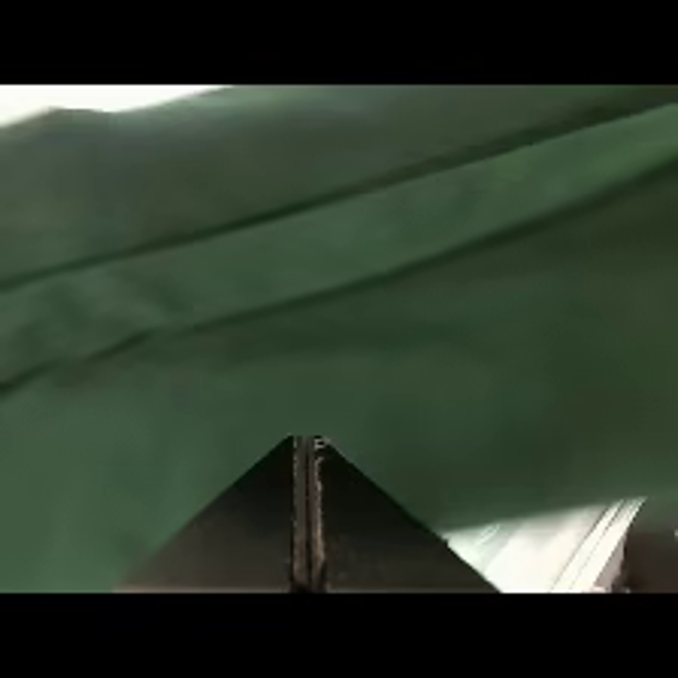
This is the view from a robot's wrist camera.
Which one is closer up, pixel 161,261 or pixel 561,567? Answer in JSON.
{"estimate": "pixel 161,261"}
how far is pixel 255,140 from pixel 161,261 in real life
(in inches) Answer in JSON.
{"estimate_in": 2.7}
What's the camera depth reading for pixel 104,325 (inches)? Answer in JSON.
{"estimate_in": 11.2}
